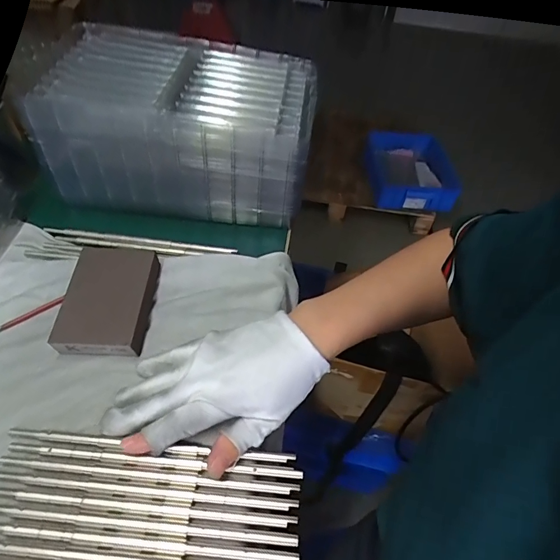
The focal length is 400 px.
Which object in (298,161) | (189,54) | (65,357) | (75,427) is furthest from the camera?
(189,54)

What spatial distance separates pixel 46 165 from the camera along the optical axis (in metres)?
0.427

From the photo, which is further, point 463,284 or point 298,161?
point 298,161

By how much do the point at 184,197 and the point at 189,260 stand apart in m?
0.081

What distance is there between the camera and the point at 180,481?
0.282 m

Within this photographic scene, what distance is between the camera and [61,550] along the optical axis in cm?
25.3

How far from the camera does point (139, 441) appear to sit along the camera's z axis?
28.4 cm

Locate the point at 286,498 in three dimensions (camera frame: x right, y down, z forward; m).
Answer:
(0.004, 0.152, 0.277)

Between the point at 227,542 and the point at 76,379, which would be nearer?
the point at 227,542

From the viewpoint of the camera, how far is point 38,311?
0.374 m

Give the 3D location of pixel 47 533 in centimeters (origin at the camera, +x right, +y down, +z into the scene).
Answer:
(-15.1, 16.4, 25.9)

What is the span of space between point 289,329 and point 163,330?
0.130m

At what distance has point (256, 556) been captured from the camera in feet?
0.837

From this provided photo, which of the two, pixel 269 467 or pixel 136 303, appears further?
pixel 136 303

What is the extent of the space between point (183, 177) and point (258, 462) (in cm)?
28.6

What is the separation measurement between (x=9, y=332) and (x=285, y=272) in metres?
0.263

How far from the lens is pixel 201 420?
287 millimetres

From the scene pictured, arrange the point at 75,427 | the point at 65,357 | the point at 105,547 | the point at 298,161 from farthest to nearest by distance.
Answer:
the point at 298,161 → the point at 65,357 → the point at 75,427 → the point at 105,547

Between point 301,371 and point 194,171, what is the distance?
0.781ft

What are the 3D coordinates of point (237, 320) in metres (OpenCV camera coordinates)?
(-0.040, 0.038, 0.375)

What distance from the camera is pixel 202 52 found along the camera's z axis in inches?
18.59

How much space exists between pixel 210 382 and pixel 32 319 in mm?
195

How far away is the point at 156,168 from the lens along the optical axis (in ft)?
1.355
